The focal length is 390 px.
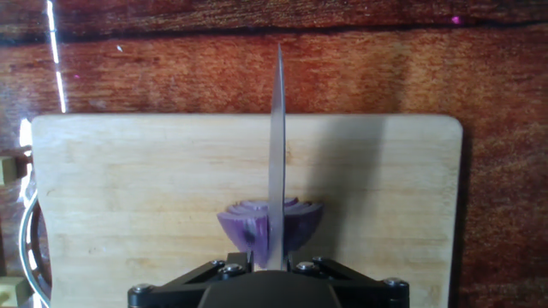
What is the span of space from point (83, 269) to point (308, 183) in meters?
0.20

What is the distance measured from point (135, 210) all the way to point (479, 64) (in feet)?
0.97

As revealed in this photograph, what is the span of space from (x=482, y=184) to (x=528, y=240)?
6.4 cm

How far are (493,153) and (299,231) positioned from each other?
0.18m

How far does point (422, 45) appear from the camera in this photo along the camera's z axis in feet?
0.98

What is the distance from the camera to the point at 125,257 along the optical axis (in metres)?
0.32

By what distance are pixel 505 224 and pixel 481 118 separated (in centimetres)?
9.2

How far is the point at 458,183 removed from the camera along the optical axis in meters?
0.30

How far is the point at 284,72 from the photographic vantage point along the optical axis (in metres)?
0.31

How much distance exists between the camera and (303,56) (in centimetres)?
30.5

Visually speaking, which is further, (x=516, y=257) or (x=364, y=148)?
(x=516, y=257)

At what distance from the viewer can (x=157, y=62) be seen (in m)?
0.31

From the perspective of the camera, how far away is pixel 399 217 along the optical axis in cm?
30.7

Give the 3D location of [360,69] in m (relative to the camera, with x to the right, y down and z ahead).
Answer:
(0.066, -0.064, 0.305)

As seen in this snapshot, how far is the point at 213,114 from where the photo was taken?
0.30m

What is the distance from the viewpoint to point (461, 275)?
330 mm

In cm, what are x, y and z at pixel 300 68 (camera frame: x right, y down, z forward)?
(1.9, -6.5, 30.7)

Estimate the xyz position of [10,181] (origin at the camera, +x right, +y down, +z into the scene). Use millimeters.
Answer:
(-223, 26, 325)

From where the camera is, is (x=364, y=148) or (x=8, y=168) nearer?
(x=364, y=148)

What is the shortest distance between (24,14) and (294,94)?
0.737ft
